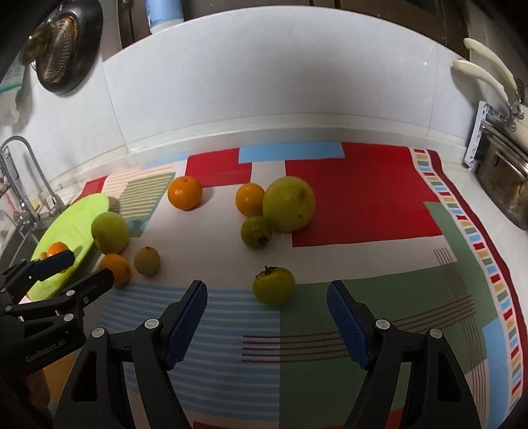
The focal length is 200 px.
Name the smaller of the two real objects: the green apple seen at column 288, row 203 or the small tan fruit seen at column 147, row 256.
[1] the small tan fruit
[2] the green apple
[1]
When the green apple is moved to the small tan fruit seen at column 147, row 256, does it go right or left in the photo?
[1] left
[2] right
[1]
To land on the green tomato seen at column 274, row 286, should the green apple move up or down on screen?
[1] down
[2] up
[1]
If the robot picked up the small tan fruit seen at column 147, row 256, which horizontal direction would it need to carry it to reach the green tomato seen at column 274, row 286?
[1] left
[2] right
[2]
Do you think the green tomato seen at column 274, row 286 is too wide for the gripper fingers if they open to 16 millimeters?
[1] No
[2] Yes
[2]
